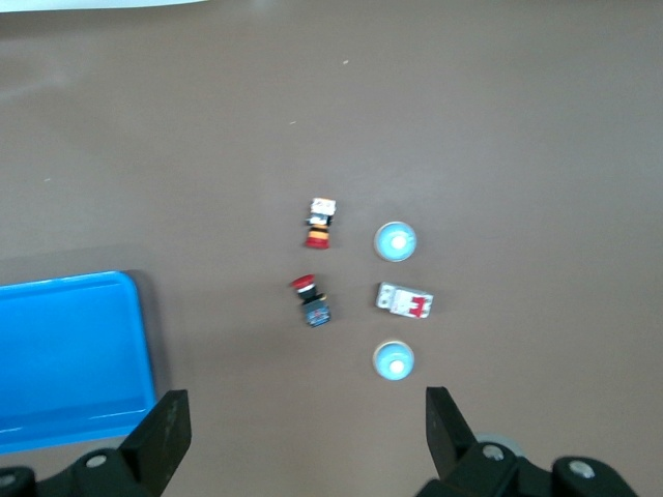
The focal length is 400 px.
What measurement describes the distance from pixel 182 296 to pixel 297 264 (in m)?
0.20

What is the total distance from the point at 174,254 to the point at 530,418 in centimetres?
65.4

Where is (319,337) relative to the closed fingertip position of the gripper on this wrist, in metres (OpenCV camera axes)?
(-0.013, 0.083, 0.497)

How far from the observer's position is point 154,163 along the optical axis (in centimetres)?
64.1

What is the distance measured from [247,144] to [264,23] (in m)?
0.19

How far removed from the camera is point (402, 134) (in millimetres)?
644

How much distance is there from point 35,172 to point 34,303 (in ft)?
0.70

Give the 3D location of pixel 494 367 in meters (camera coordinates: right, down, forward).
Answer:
(0.268, 0.195, 0.666)

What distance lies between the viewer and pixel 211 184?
0.64m

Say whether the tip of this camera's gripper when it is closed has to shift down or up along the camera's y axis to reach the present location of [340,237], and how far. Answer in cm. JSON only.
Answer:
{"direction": "up", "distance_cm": 8.0}

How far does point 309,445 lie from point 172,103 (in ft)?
1.99

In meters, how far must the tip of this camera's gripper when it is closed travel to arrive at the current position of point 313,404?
0.54

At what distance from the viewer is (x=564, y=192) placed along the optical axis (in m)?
0.65

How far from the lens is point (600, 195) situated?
0.65m

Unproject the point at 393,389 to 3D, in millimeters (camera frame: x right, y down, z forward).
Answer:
(99, 233, 667)

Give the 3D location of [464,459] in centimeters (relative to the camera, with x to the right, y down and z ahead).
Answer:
(3.4, 5.5, 10.4)

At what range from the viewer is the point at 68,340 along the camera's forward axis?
25.61 inches

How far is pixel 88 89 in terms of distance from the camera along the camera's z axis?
63.4cm

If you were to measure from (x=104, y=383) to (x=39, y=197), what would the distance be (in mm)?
321

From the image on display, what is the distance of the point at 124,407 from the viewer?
657mm

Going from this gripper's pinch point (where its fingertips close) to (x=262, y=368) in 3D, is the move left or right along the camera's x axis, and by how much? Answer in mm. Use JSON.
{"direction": "left", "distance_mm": 107}

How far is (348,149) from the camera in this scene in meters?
0.64
